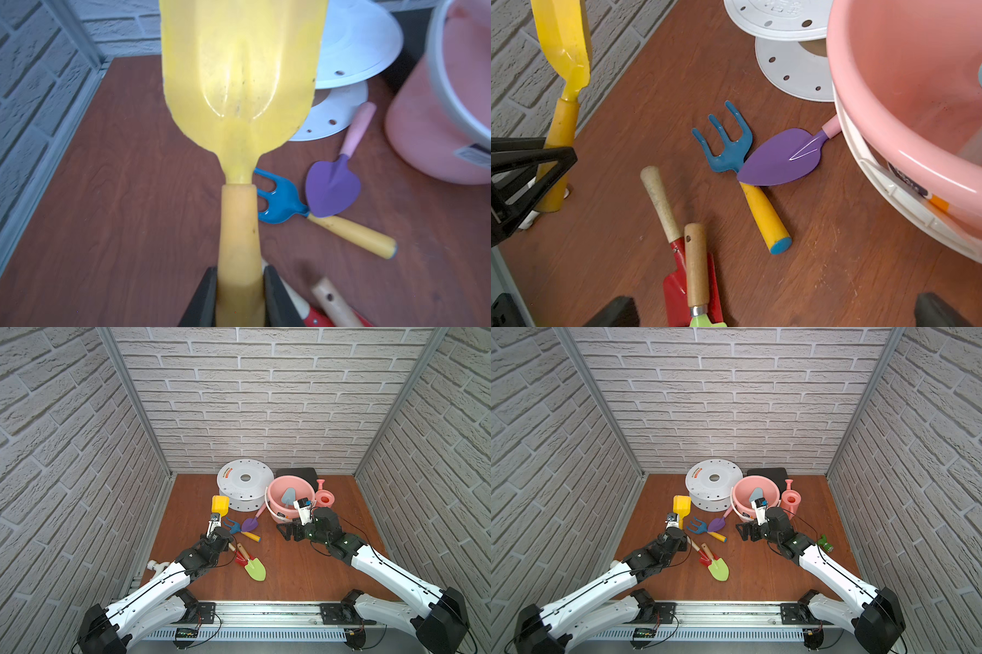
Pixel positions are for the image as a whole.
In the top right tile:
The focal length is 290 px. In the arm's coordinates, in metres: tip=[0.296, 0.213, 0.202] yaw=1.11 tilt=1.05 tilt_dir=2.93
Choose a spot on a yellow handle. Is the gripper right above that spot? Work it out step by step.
Yellow handle: at (766, 217)
Going straight down, the gripper lands at: (867, 323)
Gap right in the picture ≈ -0.088 m
Gap up in the picture ≈ 0.091 m
Picture right, in the arm's axes = (cos(yaw), sin(yaw)) = (cos(1.11), sin(1.11)) = (0.445, 0.896)
Picture up, in the arm's axes = (-sin(yaw), cos(yaw)) = (-0.896, 0.445)
Move = gap right · picture right + gap up · picture up = -0.088 · (0.445, 0.896) + 0.091 · (-0.896, 0.445) = (-0.121, -0.038) m
Goal = tip + move = (0.296, 0.213) + (-0.121, -0.038) = (0.175, 0.175) m
Length of the move = √((-0.121)² + (-0.038)²) = 0.127 m
Lined up (within 0.02 m)? 0.127 ≥ 0.02, so no
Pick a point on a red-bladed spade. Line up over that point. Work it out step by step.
Red-bladed spade: at (673, 291)
Going straight down, the gripper lands at: (867, 323)
Gap right in the picture ≈ -0.206 m
Gap up in the picture ≈ 0.030 m
Picture right, in the arm's axes = (cos(yaw), sin(yaw)) = (cos(1.11), sin(1.11)) = (0.445, 0.896)
Picture up, in the arm's axes = (-sin(yaw), cos(yaw)) = (-0.896, 0.445)
Move = gap right · picture right + gap up · picture up = -0.206 · (0.445, 0.896) + 0.030 · (-0.896, 0.445) = (-0.119, -0.171) m
Goal = tip + move = (0.296, 0.213) + (-0.119, -0.171) = (0.177, 0.042) m
Length of the move = √((-0.119)² + (-0.171)²) = 0.208 m
Lined up before the move (within 0.02 m)? 0.208 ≥ 0.02, so no
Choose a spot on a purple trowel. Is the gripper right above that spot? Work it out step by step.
Purple trowel: at (778, 159)
Going straight down, the gripper lands at: (867, 323)
Gap right in the picture ≈ -0.080 m
Gap up in the picture ≈ 0.163 m
Picture right, in the arm's axes = (cos(yaw), sin(yaw)) = (cos(1.11), sin(1.11)) = (0.445, 0.896)
Picture up, in the arm's axes = (-sin(yaw), cos(yaw)) = (-0.896, 0.445)
Move = gap right · picture right + gap up · picture up = -0.080 · (0.445, 0.896) + 0.163 · (-0.896, 0.445) = (-0.182, 0.001) m
Goal = tip + move = (0.296, 0.213) + (-0.182, 0.001) = (0.114, 0.214) m
Length of the move = √((-0.182)² + 0.001²) = 0.182 m
Lined up (within 0.02 m)? 0.182 ≥ 0.02, so no
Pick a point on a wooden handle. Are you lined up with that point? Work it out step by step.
Wooden handle: at (697, 266)
Going straight down, the gripper lands at: (867, 323)
Gap right in the picture ≈ -0.169 m
Gap up in the picture ≈ 0.051 m
Picture right, in the arm's axes = (cos(yaw), sin(yaw)) = (cos(1.11), sin(1.11)) = (0.445, 0.896)
Picture up, in the arm's axes = (-sin(yaw), cos(yaw)) = (-0.896, 0.445)
Move = gap right · picture right + gap up · picture up = -0.169 · (0.445, 0.896) + 0.051 · (-0.896, 0.445) = (-0.121, -0.129) m
Goal = tip + move = (0.296, 0.213) + (-0.121, -0.129) = (0.175, 0.084) m
Length of the move = √((-0.121)² + (-0.129)²) = 0.177 m
Lined up (within 0.02 m)? 0.177 ≥ 0.02, so no
